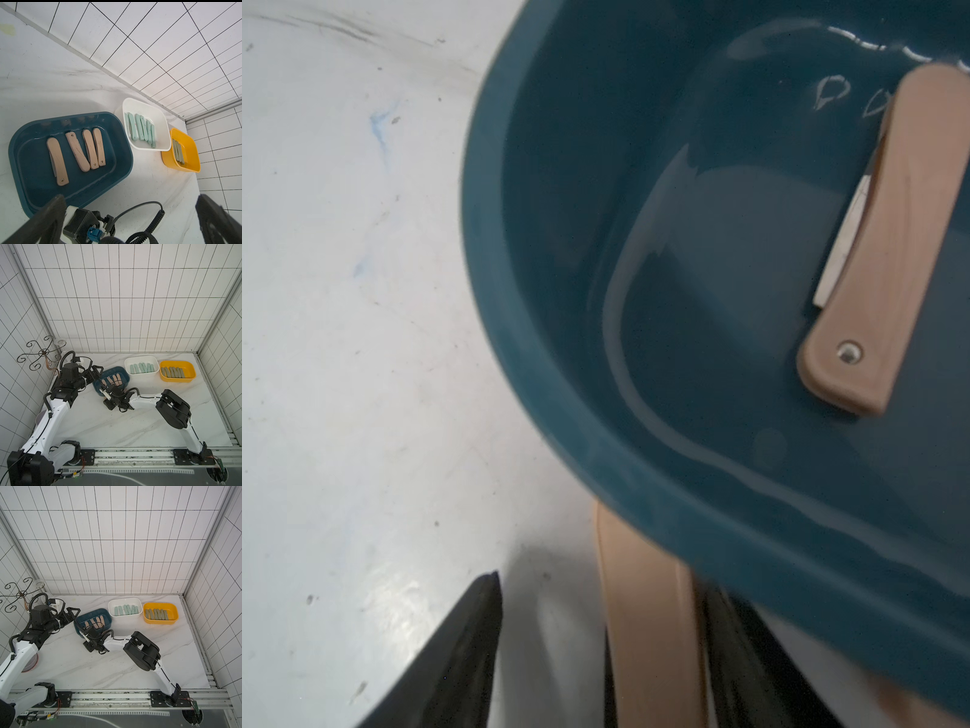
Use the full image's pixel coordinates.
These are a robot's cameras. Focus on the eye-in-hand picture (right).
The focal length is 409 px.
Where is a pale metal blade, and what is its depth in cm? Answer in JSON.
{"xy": [843, 252], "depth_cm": 10.8}
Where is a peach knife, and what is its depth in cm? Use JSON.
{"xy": [650, 630], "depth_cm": 8.6}
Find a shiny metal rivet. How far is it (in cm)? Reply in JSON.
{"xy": [849, 353], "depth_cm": 9.8}
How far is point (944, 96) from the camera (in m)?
0.11
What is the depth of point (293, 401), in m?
0.12
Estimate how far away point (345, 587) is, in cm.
10.2
